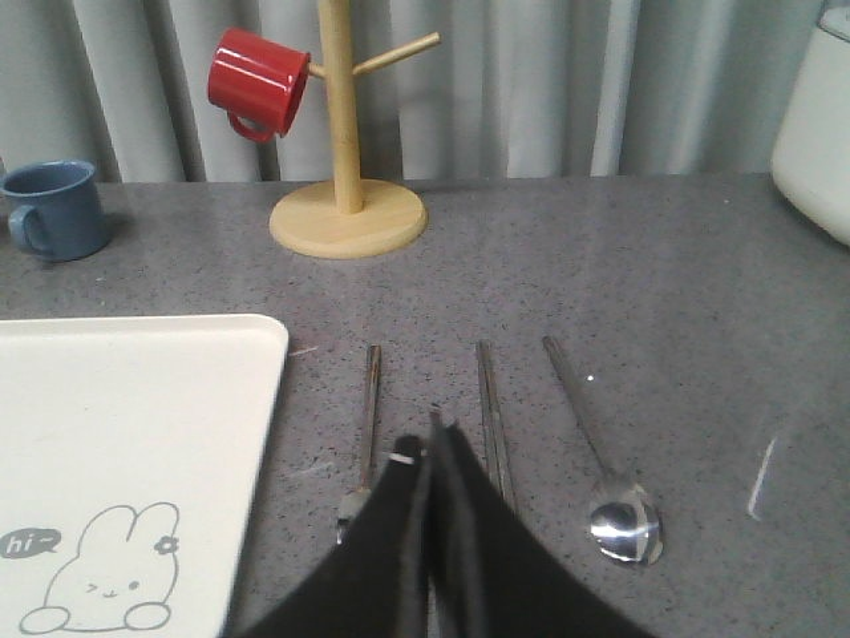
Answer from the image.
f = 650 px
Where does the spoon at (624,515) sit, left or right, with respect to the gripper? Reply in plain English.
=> To line up with the spoon at (624,515), the gripper must shift right.
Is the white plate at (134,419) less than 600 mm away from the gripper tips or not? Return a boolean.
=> True
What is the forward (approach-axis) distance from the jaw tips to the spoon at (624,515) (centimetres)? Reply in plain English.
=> Along where the gripper points, the separation between its tips and the spoon at (624,515) is 18.7 cm.
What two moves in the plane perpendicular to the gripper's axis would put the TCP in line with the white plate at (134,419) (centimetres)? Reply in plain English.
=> The in-plane displacement from the gripper axis to the white plate at (134,419) amounts to 18.2 cm left and 13.8 cm down.
